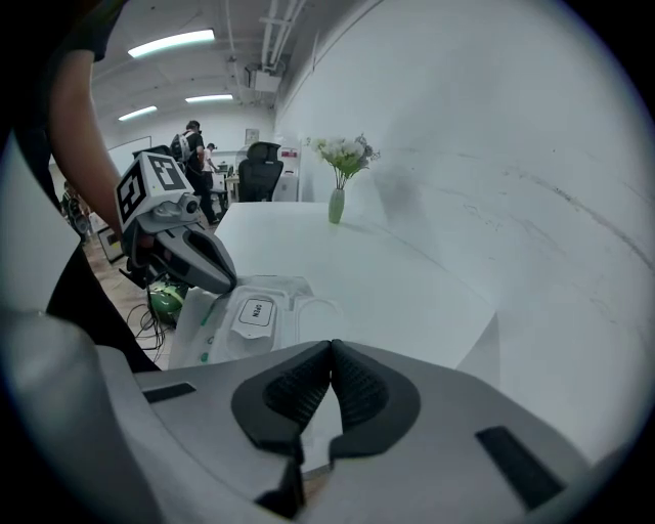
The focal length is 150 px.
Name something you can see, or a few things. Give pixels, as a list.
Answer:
- pack (220, 329)

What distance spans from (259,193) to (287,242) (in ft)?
4.803

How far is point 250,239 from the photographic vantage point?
0.414m

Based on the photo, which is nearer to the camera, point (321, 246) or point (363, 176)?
point (321, 246)

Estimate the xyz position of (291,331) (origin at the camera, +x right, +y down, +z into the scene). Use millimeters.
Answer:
(-41, 75, 159)

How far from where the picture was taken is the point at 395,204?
1.898 ft

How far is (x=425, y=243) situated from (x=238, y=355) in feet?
1.903

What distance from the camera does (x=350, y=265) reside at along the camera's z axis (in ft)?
1.226

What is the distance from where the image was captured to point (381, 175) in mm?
621

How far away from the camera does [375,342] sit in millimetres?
212

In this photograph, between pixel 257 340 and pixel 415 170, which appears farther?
pixel 415 170

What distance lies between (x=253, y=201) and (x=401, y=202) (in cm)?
156.1

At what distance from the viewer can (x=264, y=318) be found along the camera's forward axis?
15.6 cm

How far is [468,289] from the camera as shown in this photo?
0.355m

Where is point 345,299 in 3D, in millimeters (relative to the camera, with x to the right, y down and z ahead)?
(31, 66, 277)

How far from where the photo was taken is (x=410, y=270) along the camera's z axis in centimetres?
39.4

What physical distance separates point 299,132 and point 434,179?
213.4 cm

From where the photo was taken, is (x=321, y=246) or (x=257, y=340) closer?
(x=257, y=340)
